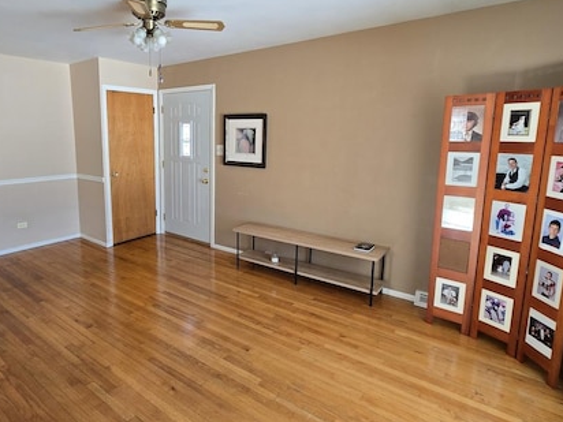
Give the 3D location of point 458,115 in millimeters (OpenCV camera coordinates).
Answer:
(1259, -726, 2780)

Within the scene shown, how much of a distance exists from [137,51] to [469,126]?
3.41 meters

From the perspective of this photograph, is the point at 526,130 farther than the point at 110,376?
Yes

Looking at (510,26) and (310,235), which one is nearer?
(510,26)

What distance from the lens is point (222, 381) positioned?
2.24m

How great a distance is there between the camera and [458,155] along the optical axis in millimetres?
2851

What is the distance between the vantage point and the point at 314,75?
3.56 m

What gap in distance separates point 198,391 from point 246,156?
2.69 meters

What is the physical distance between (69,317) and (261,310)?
5.41 feet

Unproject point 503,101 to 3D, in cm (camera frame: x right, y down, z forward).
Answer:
(148, -78, 265)

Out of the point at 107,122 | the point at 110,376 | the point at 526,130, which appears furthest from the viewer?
the point at 107,122

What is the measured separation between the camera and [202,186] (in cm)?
462

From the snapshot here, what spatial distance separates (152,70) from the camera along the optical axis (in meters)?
4.46

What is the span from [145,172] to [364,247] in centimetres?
317

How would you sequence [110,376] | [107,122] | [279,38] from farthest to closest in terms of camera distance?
[107,122] > [279,38] > [110,376]

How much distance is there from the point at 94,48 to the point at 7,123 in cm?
156

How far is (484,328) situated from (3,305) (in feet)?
13.1

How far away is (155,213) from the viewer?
5.05m

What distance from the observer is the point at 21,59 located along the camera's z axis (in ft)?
12.1

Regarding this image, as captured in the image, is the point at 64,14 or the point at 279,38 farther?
the point at 279,38

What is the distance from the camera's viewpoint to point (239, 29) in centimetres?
303

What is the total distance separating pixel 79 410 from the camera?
1882 mm

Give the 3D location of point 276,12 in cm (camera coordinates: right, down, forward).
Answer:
(-6, -158, 267)
